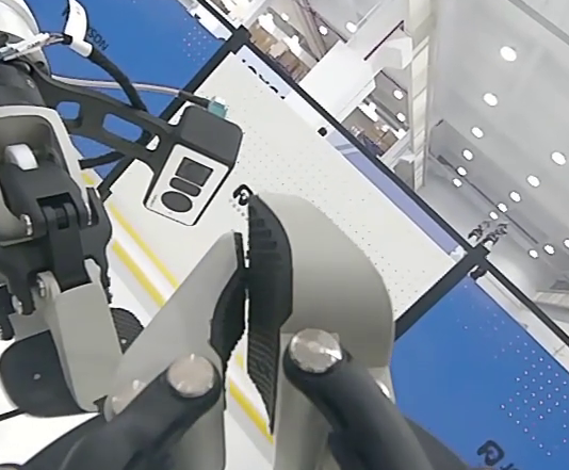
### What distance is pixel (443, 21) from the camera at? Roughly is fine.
About 603 centimetres from the camera.

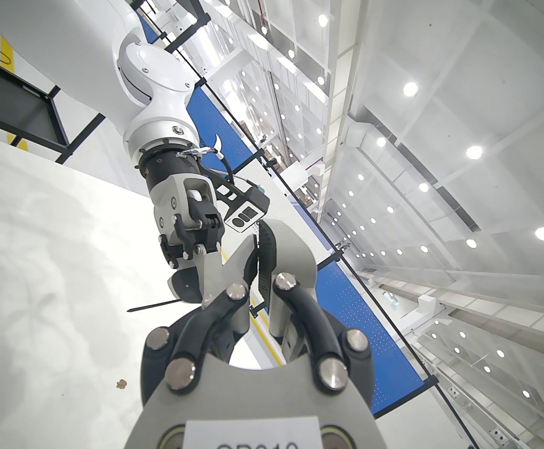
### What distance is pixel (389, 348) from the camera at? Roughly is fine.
About 170 centimetres from the camera.

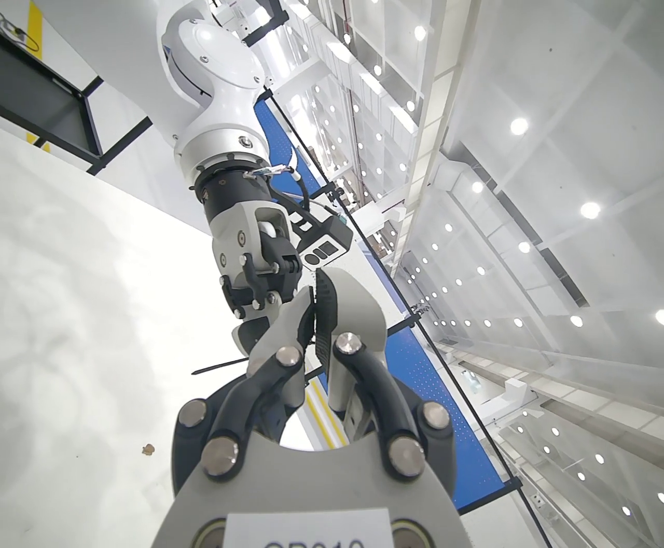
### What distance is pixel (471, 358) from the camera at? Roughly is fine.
About 680 centimetres from the camera.

